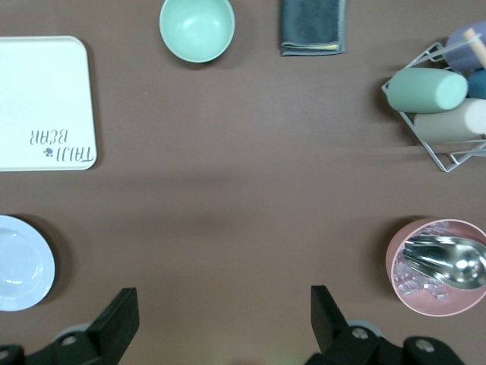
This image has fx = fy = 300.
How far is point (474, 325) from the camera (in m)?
0.669
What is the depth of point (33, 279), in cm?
65.4
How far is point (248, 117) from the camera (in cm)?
60.3
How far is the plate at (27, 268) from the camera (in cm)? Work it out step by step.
True size ≈ 18.9 cm
Edge pixels: (27, 224), (27, 307)
Size in pixels = 307 - 224 = 83 px
Depth = focal length * true size / size in pixels = 300 * 18.9 / 83 = 68.3 cm
